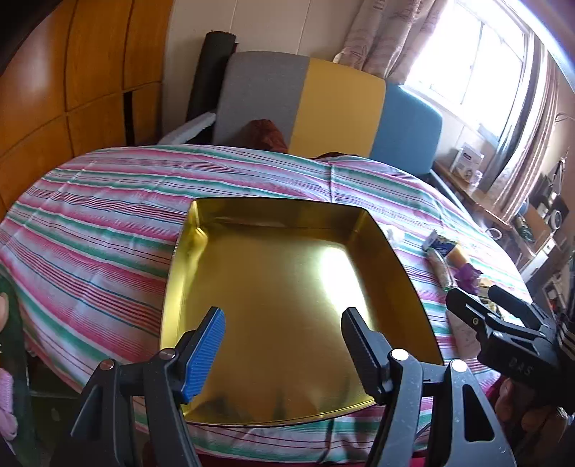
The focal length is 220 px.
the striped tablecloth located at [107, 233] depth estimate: 27.3 cm
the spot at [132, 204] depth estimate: 32.8 cm
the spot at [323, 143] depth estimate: 94.3 cm
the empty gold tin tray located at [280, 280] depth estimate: 28.4 cm
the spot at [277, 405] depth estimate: 17.8 cm
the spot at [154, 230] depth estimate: 30.0 cm
